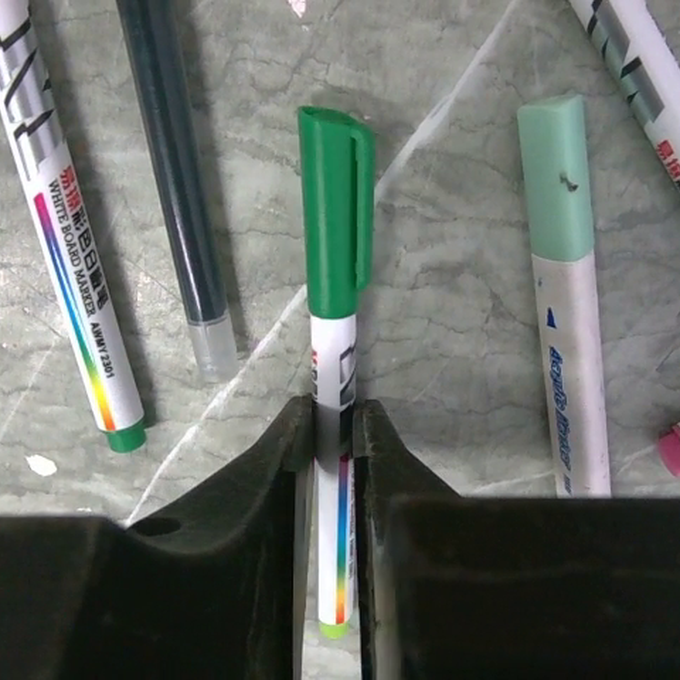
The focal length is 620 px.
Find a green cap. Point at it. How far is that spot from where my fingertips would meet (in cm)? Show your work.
Where the fingertips would meet: pixel (337, 414), depth ≈ 14.9 cm
Green cap: pixel (335, 138), depth ≈ 11.4 cm
Ahead = object depth − fingertip depth = 11.4 − 14.9 = -3.5 cm
Right of the fingertips ≈ 0.1 cm
Down from the fingertips ≈ -5.5 cm
Total distance = √(ahead² + right² + down²) = √((-3.5)² + 0.1² + (-5.5)²) = 6.5 cm
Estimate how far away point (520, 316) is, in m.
0.139
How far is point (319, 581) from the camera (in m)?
0.166
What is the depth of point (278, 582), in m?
0.085
